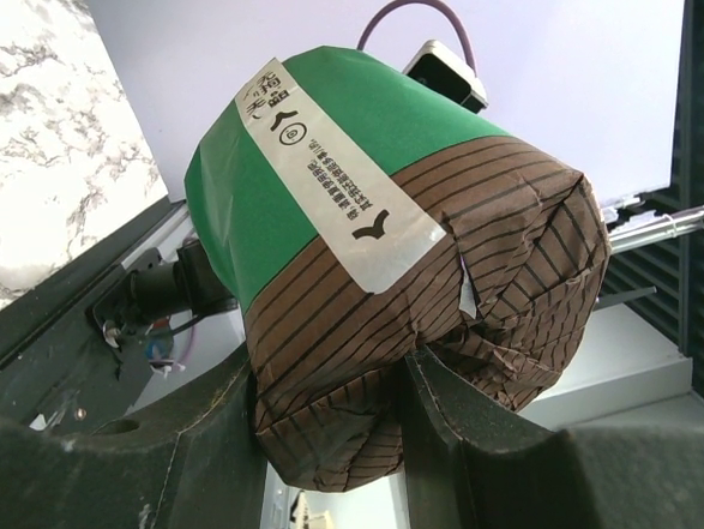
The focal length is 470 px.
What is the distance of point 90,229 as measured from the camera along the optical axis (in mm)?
524

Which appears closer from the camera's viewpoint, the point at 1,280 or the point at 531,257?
the point at 531,257

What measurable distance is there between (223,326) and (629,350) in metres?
3.48

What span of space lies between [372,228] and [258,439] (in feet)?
0.17

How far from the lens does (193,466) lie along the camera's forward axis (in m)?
0.06

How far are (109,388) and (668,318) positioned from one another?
392.3cm

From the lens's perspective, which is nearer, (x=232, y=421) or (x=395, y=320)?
(x=232, y=421)

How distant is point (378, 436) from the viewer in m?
0.12

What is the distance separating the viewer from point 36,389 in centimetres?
38.2

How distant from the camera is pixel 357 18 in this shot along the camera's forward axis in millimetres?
754

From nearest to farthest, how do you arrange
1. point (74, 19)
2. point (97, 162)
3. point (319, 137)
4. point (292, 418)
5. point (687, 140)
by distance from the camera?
point (292, 418), point (319, 137), point (97, 162), point (74, 19), point (687, 140)

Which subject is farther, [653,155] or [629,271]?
[629,271]

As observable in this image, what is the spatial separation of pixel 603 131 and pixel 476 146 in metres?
0.92

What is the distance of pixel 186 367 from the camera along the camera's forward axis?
0.65 meters

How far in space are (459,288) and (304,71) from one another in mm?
90

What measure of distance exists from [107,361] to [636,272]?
3.86m

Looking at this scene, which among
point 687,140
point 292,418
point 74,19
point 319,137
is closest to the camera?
point 292,418

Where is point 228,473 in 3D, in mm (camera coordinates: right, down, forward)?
(-21, 35, 78)

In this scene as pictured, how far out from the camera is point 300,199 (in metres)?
0.12

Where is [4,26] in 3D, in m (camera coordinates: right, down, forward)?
(-0.350, -0.239, 0.476)

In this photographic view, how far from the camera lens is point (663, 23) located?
2.639ft

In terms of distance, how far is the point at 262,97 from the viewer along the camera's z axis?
5.97 inches

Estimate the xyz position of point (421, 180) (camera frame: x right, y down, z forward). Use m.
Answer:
(0.016, -0.020, 0.109)
